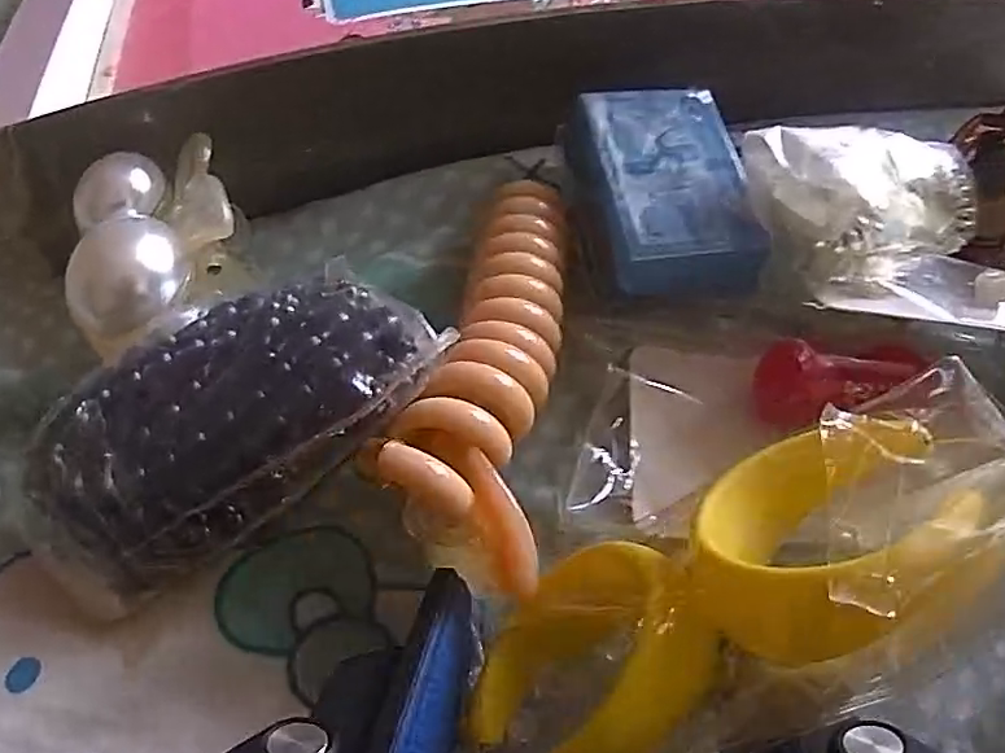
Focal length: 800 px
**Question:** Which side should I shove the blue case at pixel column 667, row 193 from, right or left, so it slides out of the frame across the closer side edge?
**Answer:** left

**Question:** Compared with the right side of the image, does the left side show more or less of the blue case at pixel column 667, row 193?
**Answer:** less

